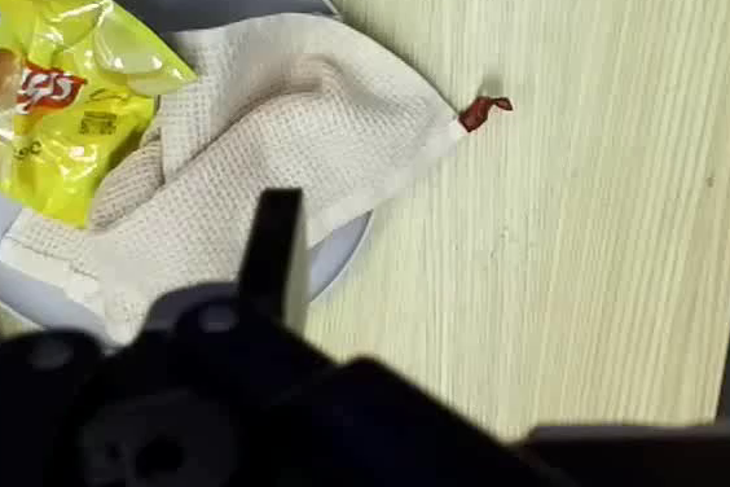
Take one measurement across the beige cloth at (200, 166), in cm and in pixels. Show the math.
True size ≈ 25.1 cm
Opposite edges: (27, 273), (390, 51)
Size in the image = √((390 − 27)² + (273 − 51)²) = 426 px
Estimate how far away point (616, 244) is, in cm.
56.5
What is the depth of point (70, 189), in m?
0.498
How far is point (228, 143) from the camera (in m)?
0.486
